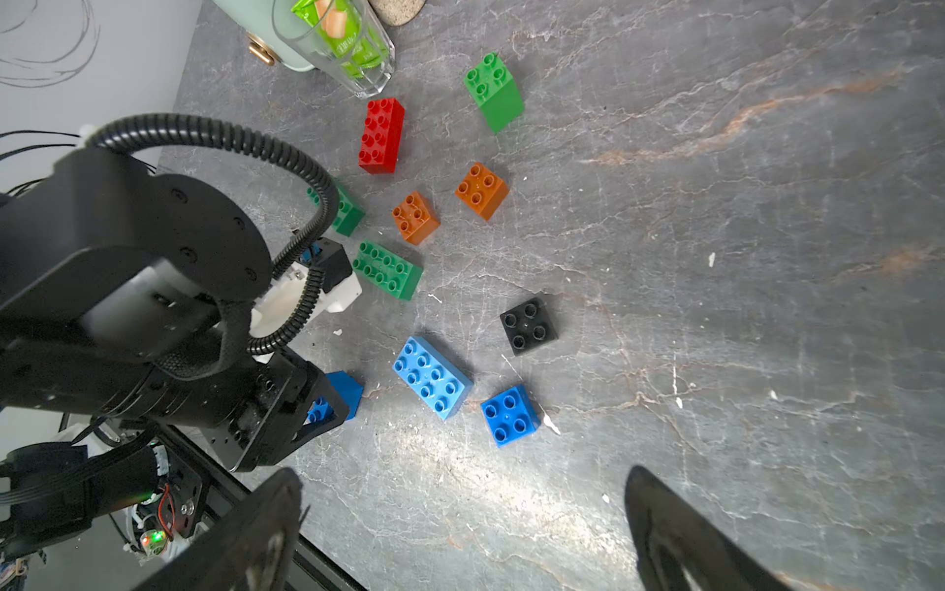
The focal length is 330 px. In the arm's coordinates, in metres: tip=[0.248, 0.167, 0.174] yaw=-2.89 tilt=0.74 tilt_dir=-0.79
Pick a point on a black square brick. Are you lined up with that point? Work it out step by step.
Black square brick: pixel (528, 325)
Where the gripper would land if lowered vertically: (559, 404)
Gap right in the image ~ -0.016 m
Gap up in the image ~ 0.053 m
Image right, in the arm's axes = (cos(yaw), sin(yaw)) = (cos(-2.89), sin(-2.89)) = (-0.969, -0.249)
Image up, in the arm's axes = (-sin(yaw), cos(yaw)) = (0.249, -0.969)
Move = gap right * image right + gap up * image up = -0.016 * (-0.969, -0.249) + 0.053 * (0.249, -0.969) = (0.029, -0.047) m
Target = tip + move = (0.248, 0.167) + (0.029, -0.047) = (0.277, 0.120) m
Distance to move = sqrt(0.029**2 + (-0.047)**2) = 0.055 m
Lined up (within 0.02 m)? 0.055 >= 0.02, so no
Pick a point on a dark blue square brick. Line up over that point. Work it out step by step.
Dark blue square brick: pixel (510, 415)
Where the gripper would land if lowered vertically: (559, 404)
Gap right in the image ~ -0.032 m
Gap up in the image ~ -0.007 m
Image right, in the arm's axes = (cos(yaw), sin(yaw)) = (cos(-2.89), sin(-2.89)) = (-0.969, -0.249)
Image up, in the arm's axes = (-sin(yaw), cos(yaw)) = (0.249, -0.969)
Move = gap right * image right + gap up * image up = -0.032 * (-0.969, -0.249) + (-0.007) * (0.249, -0.969) = (0.029, 0.015) m
Target = tip + move = (0.248, 0.167) + (0.029, 0.015) = (0.277, 0.182) m
Distance to move = sqrt(0.029**2 + 0.015**2) = 0.033 m
Lined up before moving (within 0.02 m)? 0.033 >= 0.02, so no
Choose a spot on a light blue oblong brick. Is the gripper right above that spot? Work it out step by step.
Light blue oblong brick: pixel (432, 376)
Where the gripper would land if lowered vertically: (559, 404)
Gap right in the image ~ -0.095 m
Gap up in the image ~ 0.017 m
Image right, in the arm's axes = (cos(yaw), sin(yaw)) = (cos(-2.89), sin(-2.89)) = (-0.969, -0.249)
Image up, in the arm's axes = (-sin(yaw), cos(yaw)) = (0.249, -0.969)
Move = gap right * image right + gap up * image up = -0.095 * (-0.969, -0.249) + 0.017 * (0.249, -0.969) = (0.096, 0.007) m
Target = tip + move = (0.248, 0.167) + (0.096, 0.007) = (0.344, 0.174) m
Distance to move = sqrt(0.096**2 + 0.007**2) = 0.096 m
Lined up (within 0.02 m)? 0.096 >= 0.02, so no
